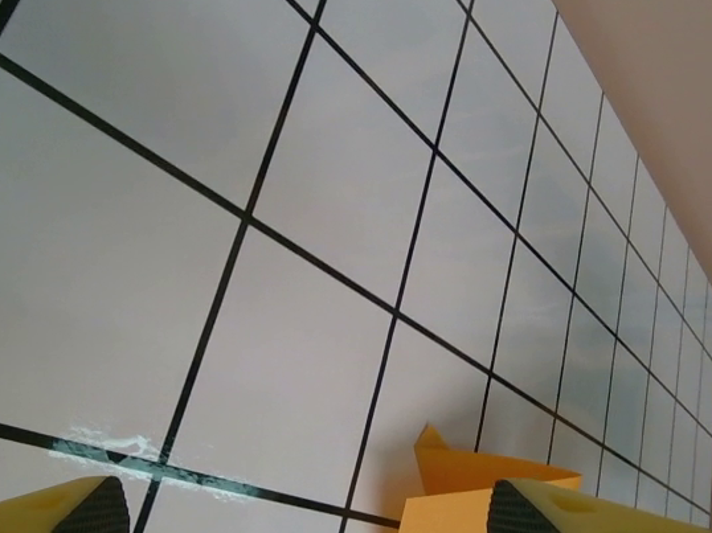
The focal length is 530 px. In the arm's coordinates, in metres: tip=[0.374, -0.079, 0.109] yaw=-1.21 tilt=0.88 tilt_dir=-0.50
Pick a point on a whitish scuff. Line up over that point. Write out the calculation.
Whitish scuff: pixel (118, 447)
Where the gripper would land: (94, 432)
Error right in the picture: about 0.009 m
Error up in the picture: about -0.005 m
Picture right, in the arm's axes = (cos(yaw), sin(yaw)) = (cos(-1.21), sin(-1.21)) = (0.353, -0.936)
Picture up, in the arm's axes = (-sin(yaw), cos(yaw)) = (0.936, 0.353)
Move = error right * picture right + error up * picture up = 0.009 * (0.353, -0.936) + (-0.005) * (0.936, 0.353) = (-0.002, -0.010) m
New position = tip + move = (0.374, -0.079) + (-0.002, -0.010) = (0.372, -0.089) m
Length of the move = sqrt((-0.002)^2 + (-0.010)^2) = 0.010 m
Lined up already (within 0.02 m)? 0.010 < 0.02, so yes
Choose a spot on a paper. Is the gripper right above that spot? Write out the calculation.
Paper: pixel (462, 513)
Where the gripper would land: (94, 432)
Error right in the picture: about 0.163 m
Error up in the picture: about -0.052 m
Picture right, in the arm's axes = (cos(yaw), sin(yaw)) = (cos(-1.21), sin(-1.21)) = (0.353, -0.936)
Picture up, in the arm's axes = (-sin(yaw), cos(yaw)) = (0.936, 0.353)
Move = error right * picture right + error up * picture up = 0.163 * (0.353, -0.936) + (-0.052) * (0.936, 0.353) = (0.009, -0.171) m
New position = tip + move = (0.374, -0.079) + (0.009, -0.171) = (0.383, -0.250) m
Length of the move = sqrt(0.009^2 + (-0.171)^2) = 0.171 m
Lined up (within 0.02 m)? 0.171 >= 0.02, so no
